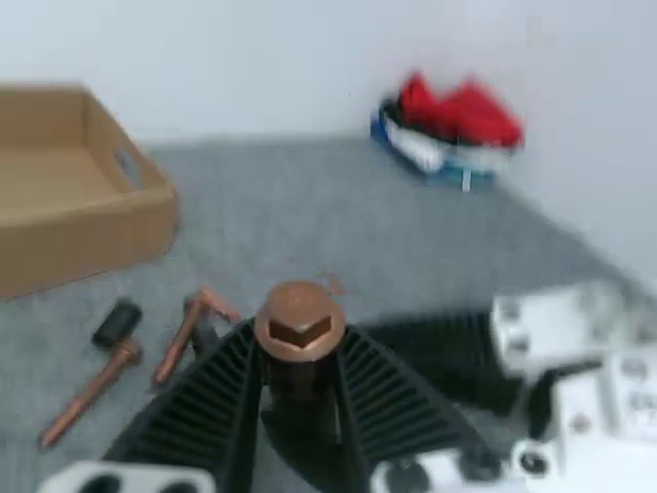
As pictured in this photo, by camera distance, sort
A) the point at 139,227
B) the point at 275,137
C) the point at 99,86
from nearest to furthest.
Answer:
the point at 139,227 → the point at 99,86 → the point at 275,137

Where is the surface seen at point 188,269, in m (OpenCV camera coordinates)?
(-0.115, 0.019, 0.385)

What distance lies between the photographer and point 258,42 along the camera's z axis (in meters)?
0.527

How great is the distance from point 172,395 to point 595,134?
658 millimetres

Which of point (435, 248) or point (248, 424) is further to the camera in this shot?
point (435, 248)

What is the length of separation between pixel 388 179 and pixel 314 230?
0.612 ft

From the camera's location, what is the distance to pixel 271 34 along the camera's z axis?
0.529 meters

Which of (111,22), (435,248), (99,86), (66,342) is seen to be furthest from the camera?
(435,248)

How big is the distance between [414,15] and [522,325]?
61.5 centimetres

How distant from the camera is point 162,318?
33.9cm

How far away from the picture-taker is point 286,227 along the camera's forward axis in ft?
1.547

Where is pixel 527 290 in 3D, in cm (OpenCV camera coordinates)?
(22.0, 4.8, 51.1)

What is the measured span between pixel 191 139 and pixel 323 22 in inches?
8.35

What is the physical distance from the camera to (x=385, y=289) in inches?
17.37

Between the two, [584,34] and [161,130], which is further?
[584,34]

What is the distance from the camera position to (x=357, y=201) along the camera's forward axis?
1.817 ft

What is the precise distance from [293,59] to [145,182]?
272 mm

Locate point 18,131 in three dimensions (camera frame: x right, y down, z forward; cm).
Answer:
(-28.0, -10.5, 42.2)

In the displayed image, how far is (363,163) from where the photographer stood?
0.641 metres

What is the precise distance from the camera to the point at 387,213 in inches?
21.75

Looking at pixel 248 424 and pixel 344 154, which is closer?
pixel 248 424

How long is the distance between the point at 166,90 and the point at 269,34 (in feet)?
0.435

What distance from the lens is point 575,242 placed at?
0.638m
